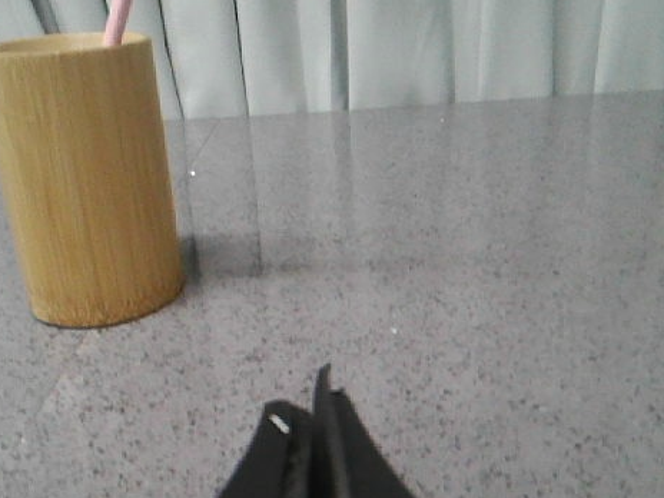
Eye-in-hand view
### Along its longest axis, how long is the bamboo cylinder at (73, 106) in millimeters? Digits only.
151

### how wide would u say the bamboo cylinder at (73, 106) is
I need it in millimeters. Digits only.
77

